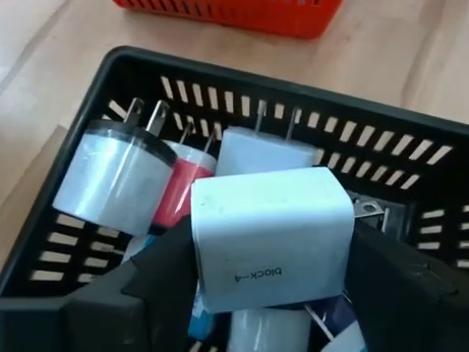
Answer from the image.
Q: Does a push to the right in the image carry the white charger block at pixel column 266, row 235 toward or away from the white round-bodied plug?
A: away from
Q: If a gripper meant to grasp the rightmost of the white charger block at pixel column 266, row 235 or the white round-bodied plug in the image slipped onto the other one, which did it end up grasping?
A: the white round-bodied plug
Q: Scanning the photo bottom row first and moving up, which gets encountered earlier, the white round-bodied plug or the white charger block at pixel column 266, row 235?
A: the white charger block
